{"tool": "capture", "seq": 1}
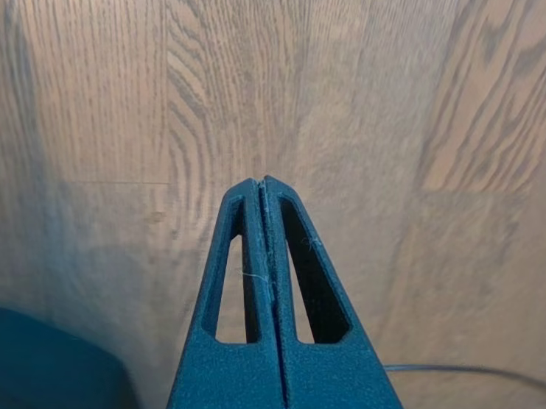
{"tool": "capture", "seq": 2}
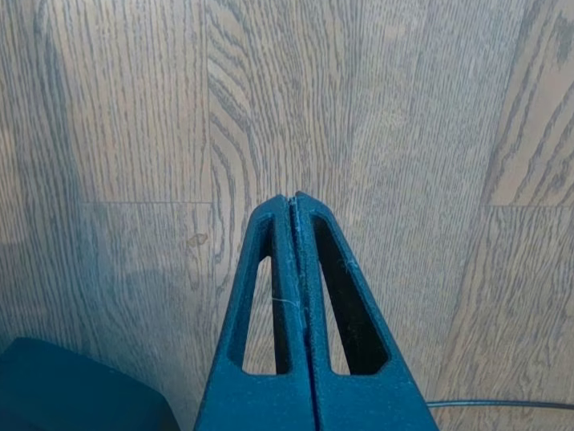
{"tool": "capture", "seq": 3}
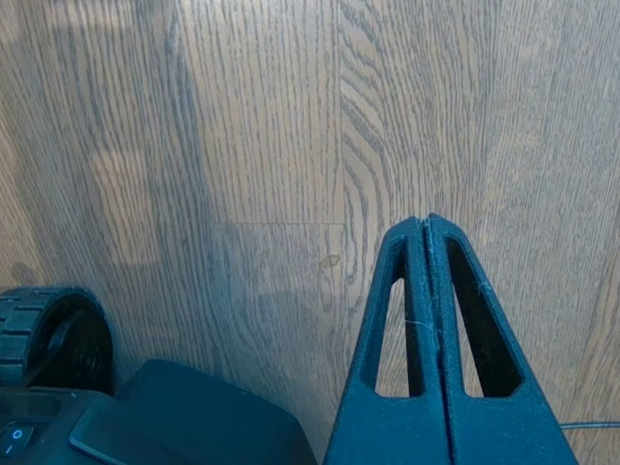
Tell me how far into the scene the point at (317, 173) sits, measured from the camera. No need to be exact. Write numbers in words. Forty-seven centimetres
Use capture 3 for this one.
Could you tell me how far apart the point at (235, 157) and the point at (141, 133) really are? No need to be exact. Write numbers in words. Eight centimetres
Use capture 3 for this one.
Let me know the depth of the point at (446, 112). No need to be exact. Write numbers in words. Forty-two centimetres
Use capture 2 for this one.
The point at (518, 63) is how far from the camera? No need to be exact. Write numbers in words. Forty-three centimetres
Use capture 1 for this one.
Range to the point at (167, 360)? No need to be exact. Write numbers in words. Fifty-seven centimetres
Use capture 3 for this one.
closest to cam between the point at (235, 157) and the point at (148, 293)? The point at (235, 157)
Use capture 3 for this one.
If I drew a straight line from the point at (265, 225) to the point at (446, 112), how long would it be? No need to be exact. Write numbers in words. Nineteen centimetres
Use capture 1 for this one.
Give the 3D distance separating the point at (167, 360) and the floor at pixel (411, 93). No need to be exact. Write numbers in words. Forty-one centimetres
